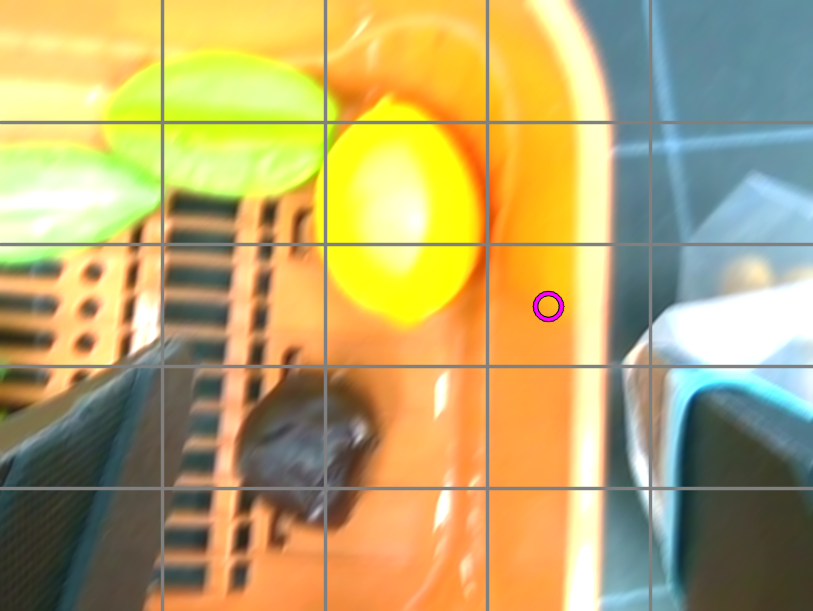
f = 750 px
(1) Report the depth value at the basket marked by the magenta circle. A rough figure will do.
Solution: 22 cm
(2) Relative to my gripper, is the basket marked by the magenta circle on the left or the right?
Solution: right
